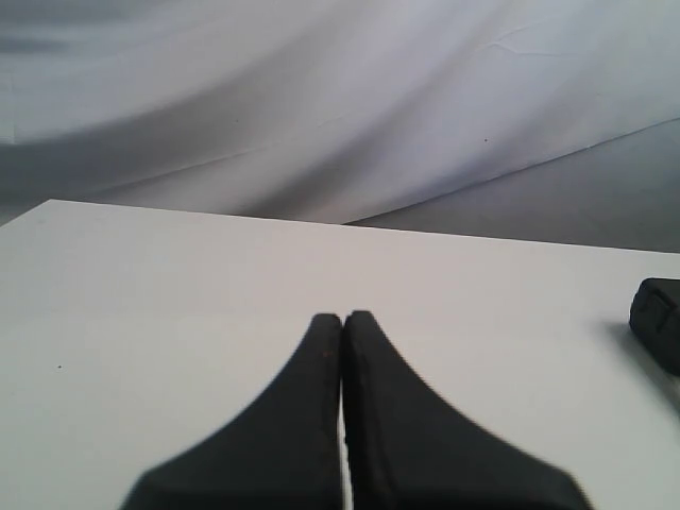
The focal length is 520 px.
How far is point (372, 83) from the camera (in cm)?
87.4
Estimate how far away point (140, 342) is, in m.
0.459
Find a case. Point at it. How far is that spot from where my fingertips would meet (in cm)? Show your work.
Where the fingertips would meet: pixel (345, 370), depth ≈ 12.0 cm
Case: pixel (659, 320), depth ≈ 46.6 cm
Ahead = object depth − fingertip depth = 46.6 − 12.0 = 34.6 cm
Right of the fingertips ≈ 28.2 cm
Down from the fingertips ≈ 4.7 cm
Straight-line distance = √(ahead² + right² + down²) = √(34.6² + 28.2² + 4.7²) = 44.9 cm
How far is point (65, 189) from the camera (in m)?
0.993
